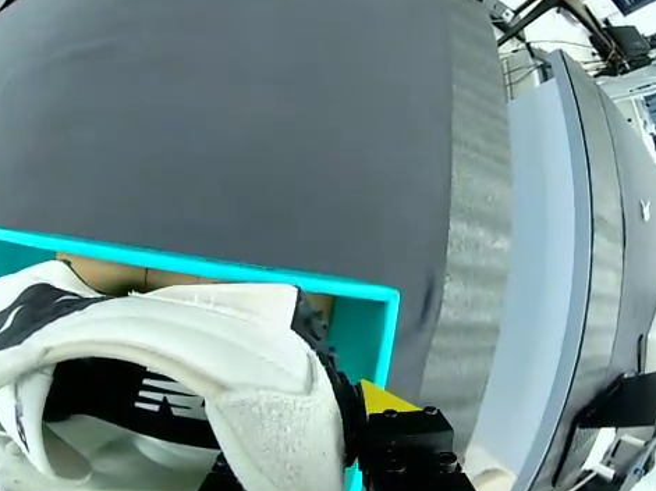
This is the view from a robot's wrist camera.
The additional distance from the camera to point column 532, row 118, beyond the heel collar at column 263, row 437, is 23 inches.
Taking depth into account, point column 528, row 295 and the heel collar at column 263, row 437 are 30 inches apart.
In this image, the depth of point column 522, row 118 is roughly 27 inches.
The camera is separated from point column 467, row 276 by 14 inches.
The straight-line distance between point column 489, row 431 and point column 467, row 276 is 23 inches.
The Euclidean distance from point column 522, row 118 to point column 386, row 475 measures 38 inches.
